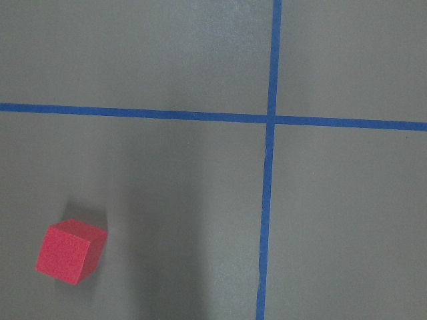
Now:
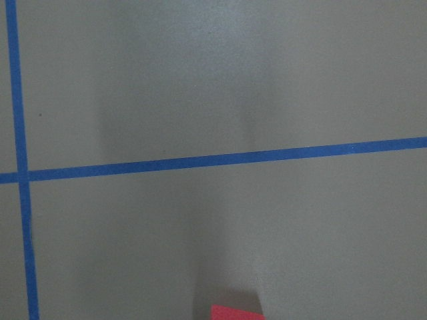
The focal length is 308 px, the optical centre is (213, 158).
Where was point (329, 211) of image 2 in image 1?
[171, 162]
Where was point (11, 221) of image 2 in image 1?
out of view
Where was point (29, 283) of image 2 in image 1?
out of view
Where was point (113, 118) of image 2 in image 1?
[22, 69]
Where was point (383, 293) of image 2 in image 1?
[203, 231]
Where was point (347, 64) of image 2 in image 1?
[201, 51]
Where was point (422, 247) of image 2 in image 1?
[239, 199]
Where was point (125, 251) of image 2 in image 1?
[16, 169]
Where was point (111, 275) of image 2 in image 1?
[4, 186]
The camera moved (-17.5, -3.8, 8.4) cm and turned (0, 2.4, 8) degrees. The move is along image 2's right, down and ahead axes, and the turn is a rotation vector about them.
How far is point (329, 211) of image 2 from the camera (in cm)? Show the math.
Match in image 1: (171, 162)
Lens distortion: small
Without the rotation = (171, 162) rotated by (0, -2.4, -8) degrees = (159, 169)
Shift in x = 159 - 329 = -170 px
Pixels from centre = 159 - 213 = -54 px
Depth = (focal length · move right - pixels from centre · move ahead) / shift = (308 · (-17.5) - (-54) · 8.4) / (-170) = (-5390 - (-453.6)) / (-170) = -4936.4 / (-170) = 29.0 cm
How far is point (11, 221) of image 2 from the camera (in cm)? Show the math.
Match in image 1: out of view, so can't triangulate
Depth ≈ 28.9 cm
